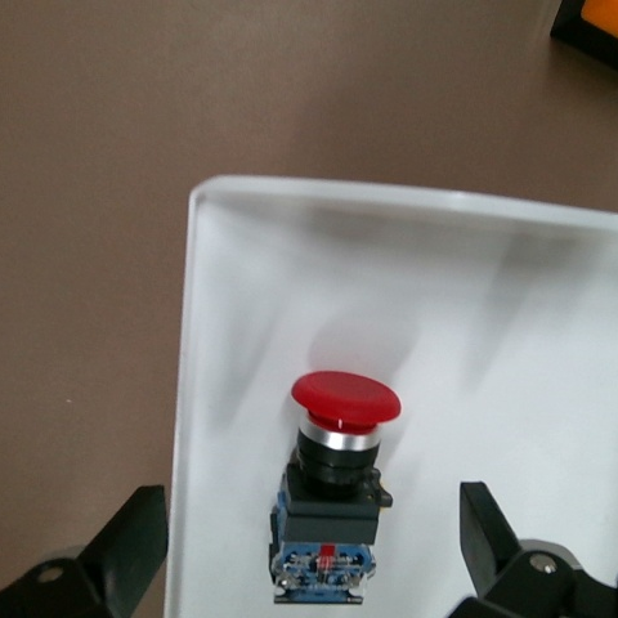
(1) At which pixel can you see a button, and how far away, in m?
Solution: <336, 478>, 0.167 metres
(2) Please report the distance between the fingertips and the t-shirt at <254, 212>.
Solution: I can't find the t-shirt in this picture.
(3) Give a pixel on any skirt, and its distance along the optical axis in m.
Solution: The camera can't see the skirt from here.
